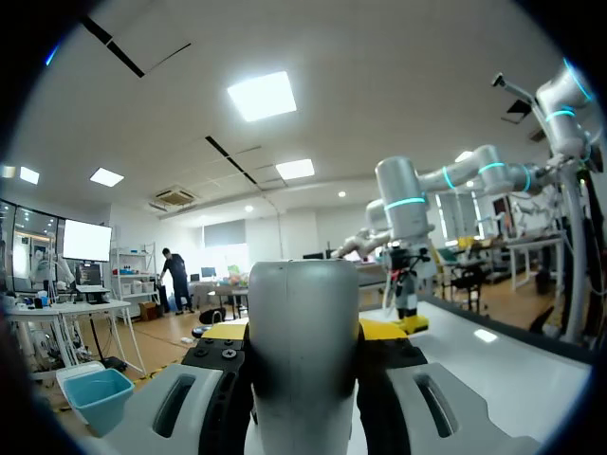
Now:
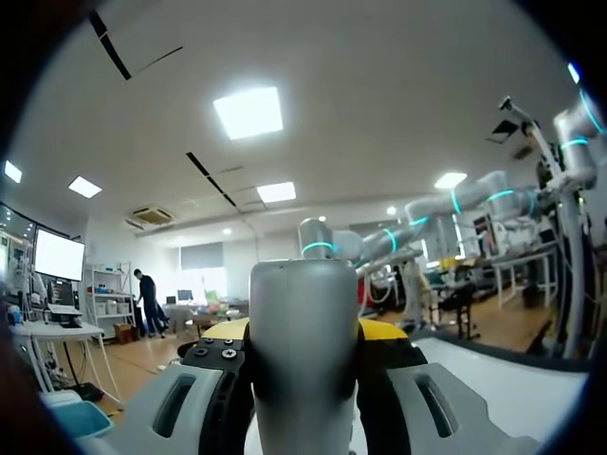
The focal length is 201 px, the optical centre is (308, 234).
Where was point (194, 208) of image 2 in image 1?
[216, 187]
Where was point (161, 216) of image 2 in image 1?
[184, 197]
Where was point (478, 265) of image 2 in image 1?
[494, 246]
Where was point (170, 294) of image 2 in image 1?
[194, 272]
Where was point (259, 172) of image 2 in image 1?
[277, 150]
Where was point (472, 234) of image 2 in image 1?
[491, 215]
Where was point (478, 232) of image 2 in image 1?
[497, 213]
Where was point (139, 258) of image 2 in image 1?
[163, 238]
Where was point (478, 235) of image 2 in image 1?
[496, 216]
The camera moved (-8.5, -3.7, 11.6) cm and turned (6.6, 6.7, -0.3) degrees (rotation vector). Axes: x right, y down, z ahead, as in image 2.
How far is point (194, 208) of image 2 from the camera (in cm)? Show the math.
In image 1: (216, 187)
Lens distortion: too large to triangulate
Depth by eye ~ 338.0 cm
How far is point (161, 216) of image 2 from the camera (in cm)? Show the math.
In image 1: (184, 197)
Lens distortion: too large to triangulate
Depth by eye ~ 326.7 cm
